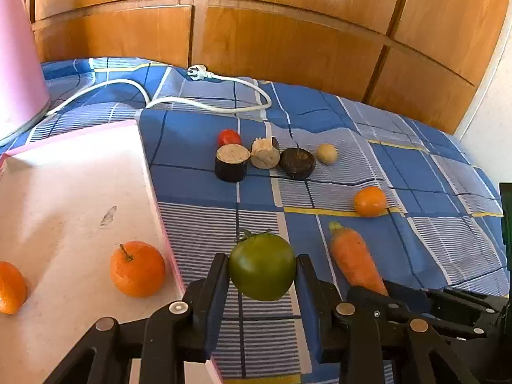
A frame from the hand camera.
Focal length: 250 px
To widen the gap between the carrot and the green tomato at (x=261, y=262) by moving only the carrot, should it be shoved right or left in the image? right
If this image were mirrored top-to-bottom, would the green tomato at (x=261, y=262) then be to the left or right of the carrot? left
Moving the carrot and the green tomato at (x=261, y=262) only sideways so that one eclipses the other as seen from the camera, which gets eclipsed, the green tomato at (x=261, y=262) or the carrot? the carrot
